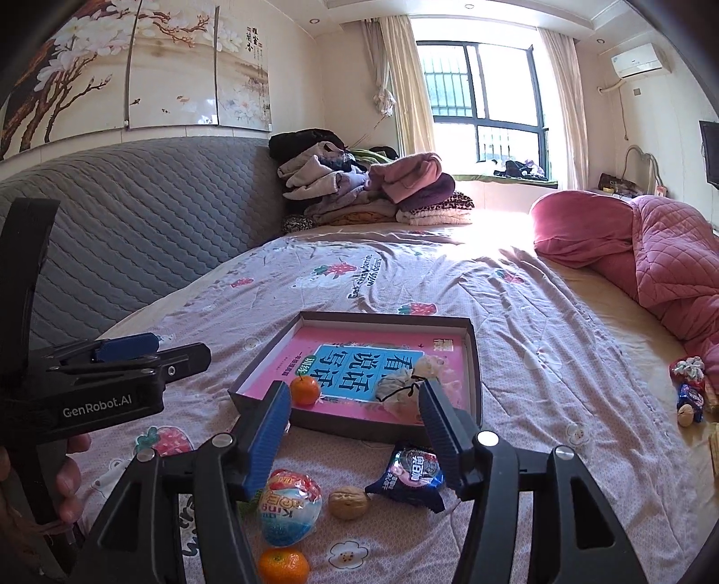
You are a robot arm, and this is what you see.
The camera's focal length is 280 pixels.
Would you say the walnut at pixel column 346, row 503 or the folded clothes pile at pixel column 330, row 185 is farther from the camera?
the folded clothes pile
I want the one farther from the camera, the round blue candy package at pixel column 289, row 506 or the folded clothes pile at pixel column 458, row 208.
My answer is the folded clothes pile.
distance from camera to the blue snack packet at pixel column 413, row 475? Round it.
The depth is 0.20 meters.
